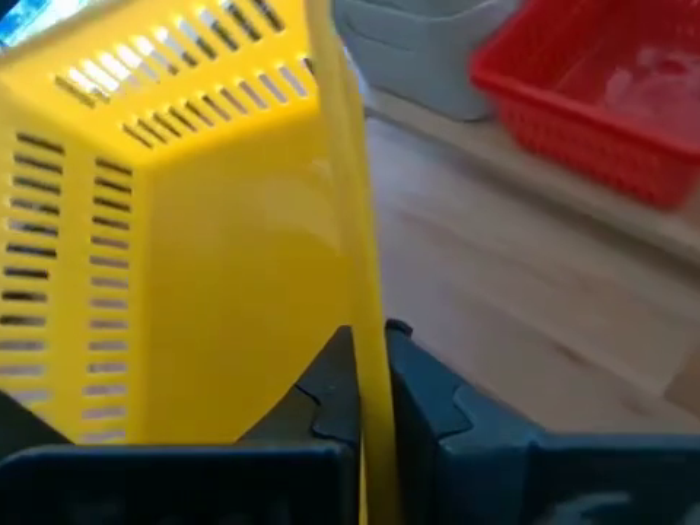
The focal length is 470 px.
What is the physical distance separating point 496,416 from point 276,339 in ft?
0.371

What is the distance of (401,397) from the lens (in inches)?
2.99

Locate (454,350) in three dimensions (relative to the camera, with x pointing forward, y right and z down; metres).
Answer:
(0.279, 0.060, 0.051)

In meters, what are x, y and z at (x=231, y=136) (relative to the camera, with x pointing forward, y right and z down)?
(0.194, -0.049, -0.052)

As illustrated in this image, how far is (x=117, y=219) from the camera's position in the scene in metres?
0.192

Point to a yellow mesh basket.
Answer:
[168,250]

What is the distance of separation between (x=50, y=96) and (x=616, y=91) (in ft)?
1.104

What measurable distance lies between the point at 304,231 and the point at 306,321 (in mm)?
34

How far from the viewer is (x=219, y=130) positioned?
19.6 centimetres

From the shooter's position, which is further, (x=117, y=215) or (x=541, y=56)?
(x=541, y=56)

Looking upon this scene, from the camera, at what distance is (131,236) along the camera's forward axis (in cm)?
19.4

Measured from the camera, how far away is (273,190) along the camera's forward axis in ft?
0.599

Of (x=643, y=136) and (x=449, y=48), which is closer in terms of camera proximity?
(x=643, y=136)

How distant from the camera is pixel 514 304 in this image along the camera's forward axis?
0.921 feet

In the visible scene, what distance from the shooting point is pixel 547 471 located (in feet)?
0.126

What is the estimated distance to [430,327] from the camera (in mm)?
291

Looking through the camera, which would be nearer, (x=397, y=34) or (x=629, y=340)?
(x=629, y=340)

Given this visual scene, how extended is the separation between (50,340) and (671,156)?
297 mm
